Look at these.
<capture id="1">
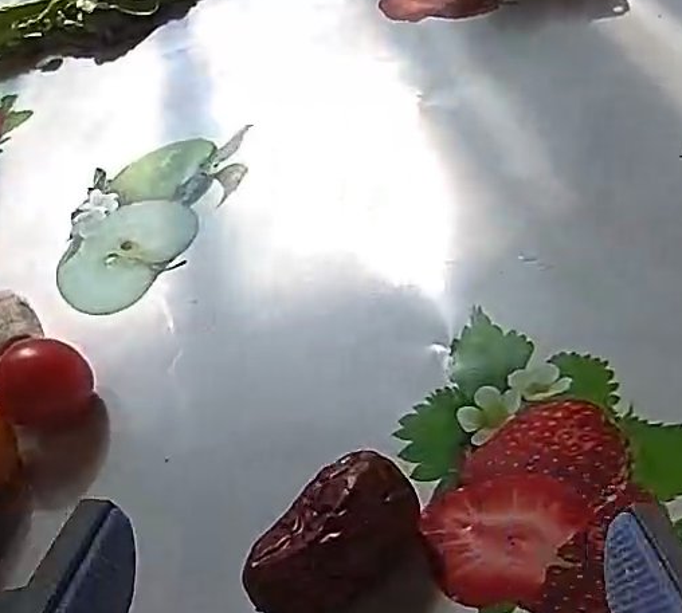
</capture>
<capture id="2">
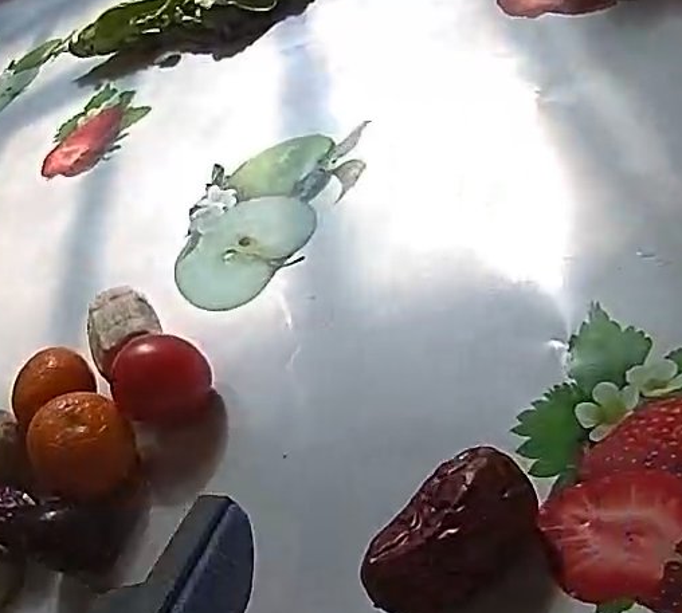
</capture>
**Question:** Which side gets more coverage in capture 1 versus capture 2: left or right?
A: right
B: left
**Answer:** A

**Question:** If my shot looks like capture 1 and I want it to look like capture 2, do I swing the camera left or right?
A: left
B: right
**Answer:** A

